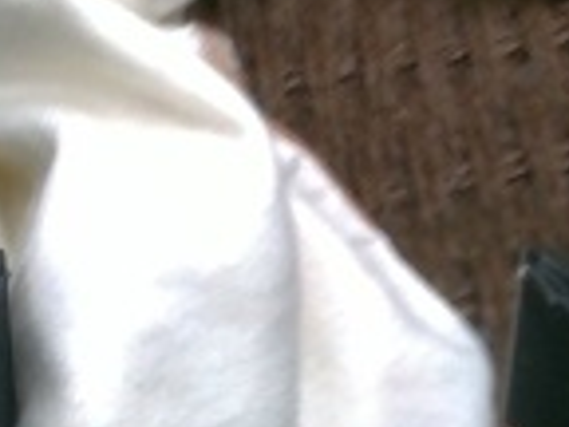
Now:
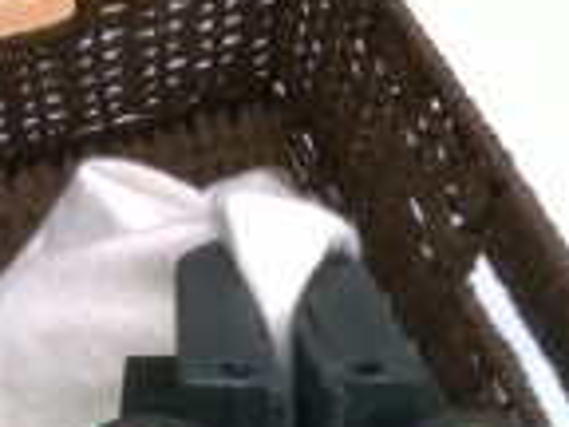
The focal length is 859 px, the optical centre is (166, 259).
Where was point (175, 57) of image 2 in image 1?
out of view
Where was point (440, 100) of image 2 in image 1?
out of view
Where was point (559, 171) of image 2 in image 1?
out of view
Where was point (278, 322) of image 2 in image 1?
moved
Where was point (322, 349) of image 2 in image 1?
on the gripper
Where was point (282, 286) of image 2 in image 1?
moved
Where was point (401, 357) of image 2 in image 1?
on the gripper
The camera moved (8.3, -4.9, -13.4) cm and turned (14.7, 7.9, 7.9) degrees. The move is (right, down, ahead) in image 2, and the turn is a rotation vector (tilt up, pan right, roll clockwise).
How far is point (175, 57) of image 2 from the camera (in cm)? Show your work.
Match in image 1: out of view, so can't triangulate
Estimated depth ~ 35.1 cm
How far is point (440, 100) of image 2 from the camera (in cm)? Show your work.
Match in image 1: out of view, so can't triangulate
Estimated depth ~ 24.8 cm
